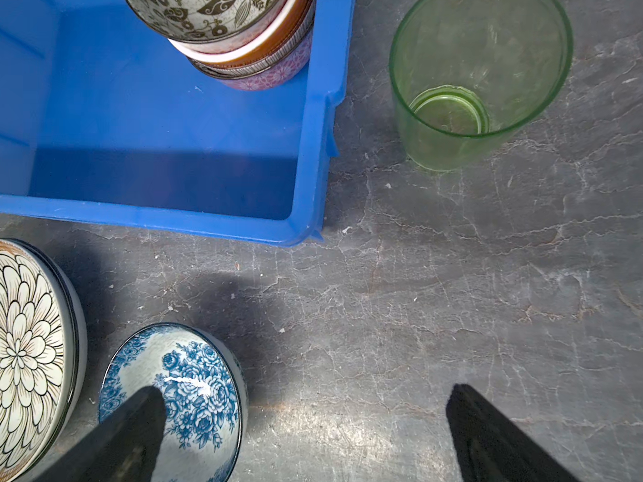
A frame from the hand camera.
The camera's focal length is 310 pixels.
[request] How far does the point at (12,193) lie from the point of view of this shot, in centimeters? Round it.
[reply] 31 centimeters
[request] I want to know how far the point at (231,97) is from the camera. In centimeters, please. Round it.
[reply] 28 centimeters
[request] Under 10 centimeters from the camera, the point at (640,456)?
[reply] no
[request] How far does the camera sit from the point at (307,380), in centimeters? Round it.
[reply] 25 centimeters
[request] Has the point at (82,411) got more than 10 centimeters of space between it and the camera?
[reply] yes
